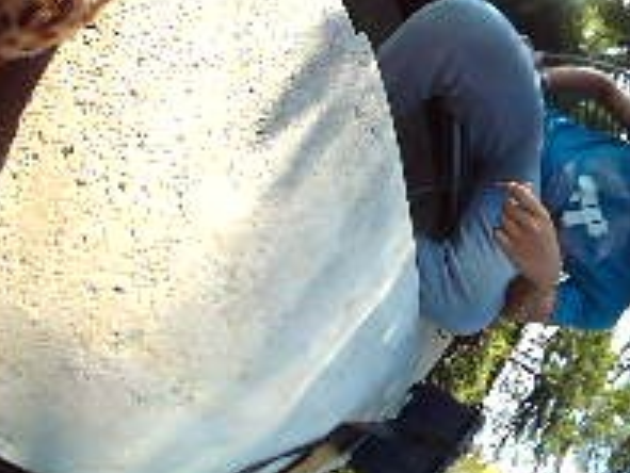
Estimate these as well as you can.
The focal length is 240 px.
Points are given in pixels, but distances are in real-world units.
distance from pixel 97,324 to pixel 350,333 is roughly 10.3in
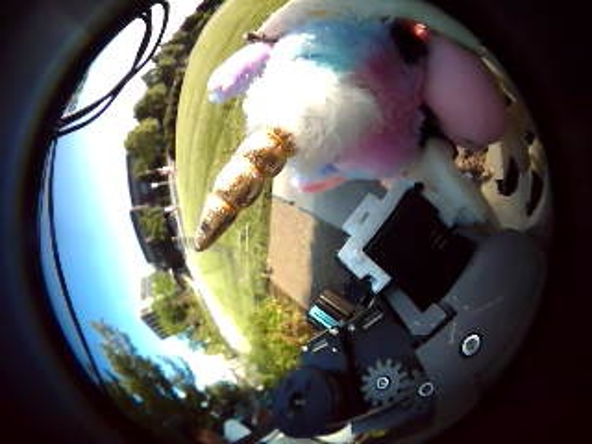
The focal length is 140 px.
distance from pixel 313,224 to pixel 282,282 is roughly 43.7in
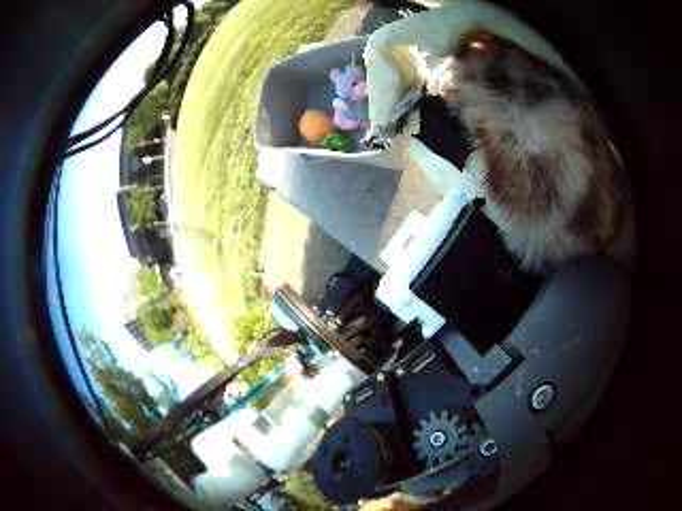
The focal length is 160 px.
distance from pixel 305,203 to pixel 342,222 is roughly 5.9in
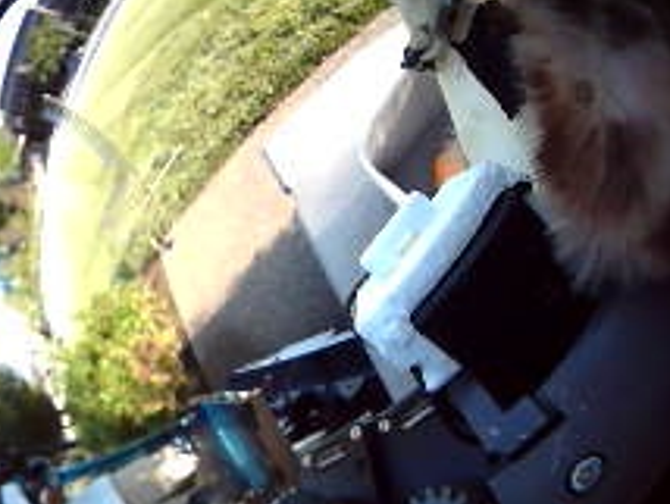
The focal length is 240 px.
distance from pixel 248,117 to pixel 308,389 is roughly 53.5in
